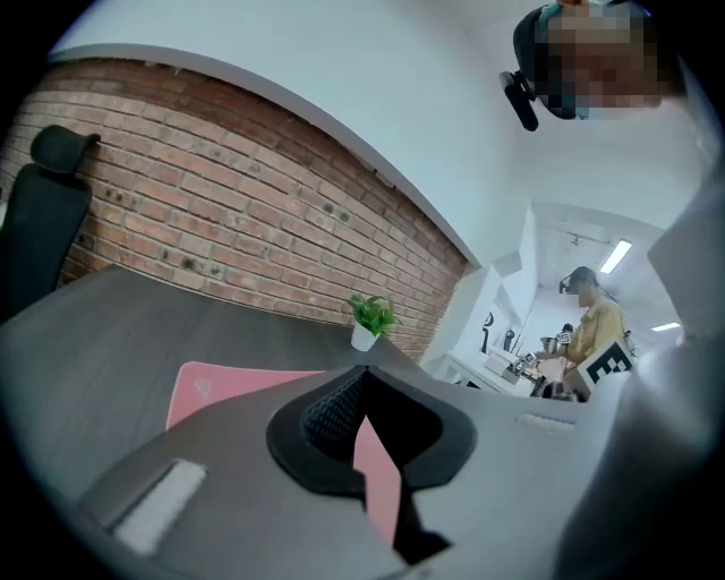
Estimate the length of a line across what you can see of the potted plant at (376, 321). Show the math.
Actual size ≈ 15.4 cm
Opposite edges: (356, 323), (398, 320)
Size in the image = √((398 - 356)² + (323 - 320)²) = 42 px
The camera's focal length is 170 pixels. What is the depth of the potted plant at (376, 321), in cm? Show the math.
Distance = focal length × actual size / size in the image = 170 × 15.4 / 42 = 62.3 cm
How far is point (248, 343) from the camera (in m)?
0.377
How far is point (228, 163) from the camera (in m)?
0.378
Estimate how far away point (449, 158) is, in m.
0.643
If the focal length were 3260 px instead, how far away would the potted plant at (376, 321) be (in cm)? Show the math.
Distance = focal length × actual size / size in the image = 3260 × 15.4 / 42 = 1195.3 cm
